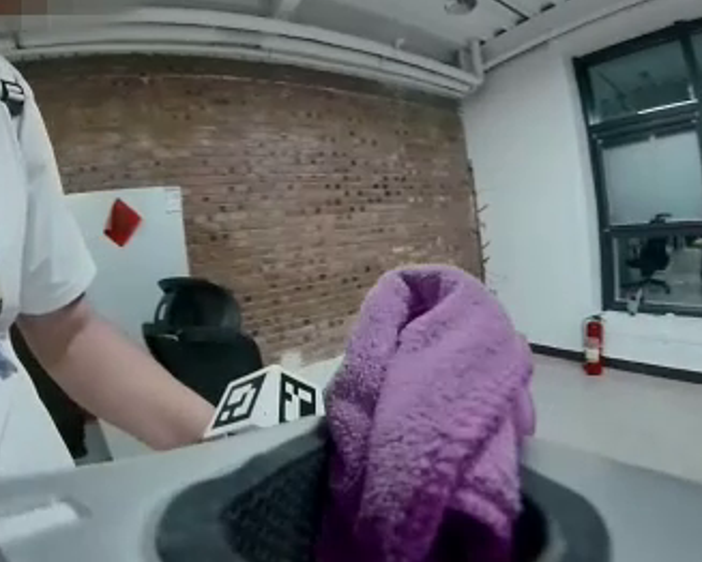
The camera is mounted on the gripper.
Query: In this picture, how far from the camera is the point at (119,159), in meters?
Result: 1.52m
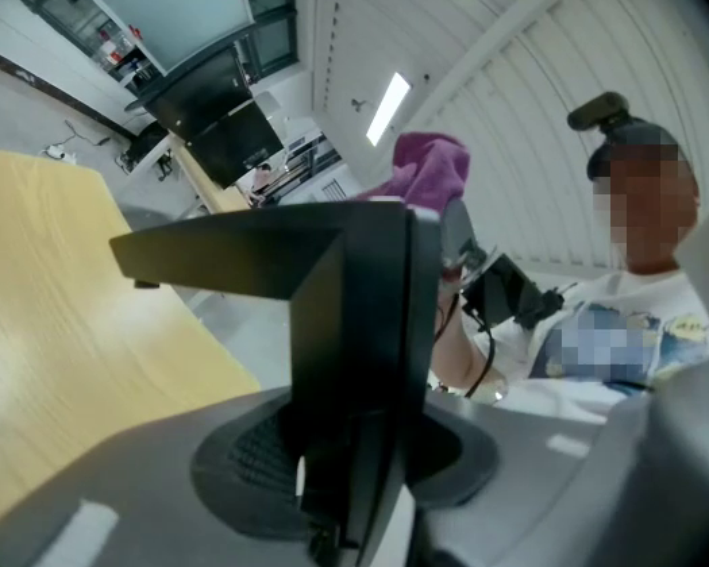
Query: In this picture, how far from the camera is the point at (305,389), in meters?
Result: 0.06m
